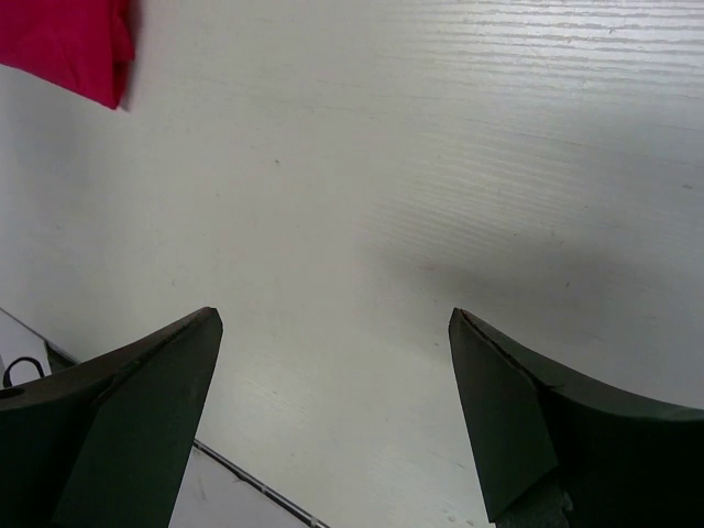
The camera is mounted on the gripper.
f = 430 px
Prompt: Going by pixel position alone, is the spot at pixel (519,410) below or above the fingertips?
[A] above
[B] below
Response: B

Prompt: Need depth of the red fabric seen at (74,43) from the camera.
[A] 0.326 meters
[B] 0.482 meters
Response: A

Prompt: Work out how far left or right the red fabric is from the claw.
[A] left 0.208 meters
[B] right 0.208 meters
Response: A

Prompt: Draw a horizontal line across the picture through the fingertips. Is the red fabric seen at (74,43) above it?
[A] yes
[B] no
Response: A

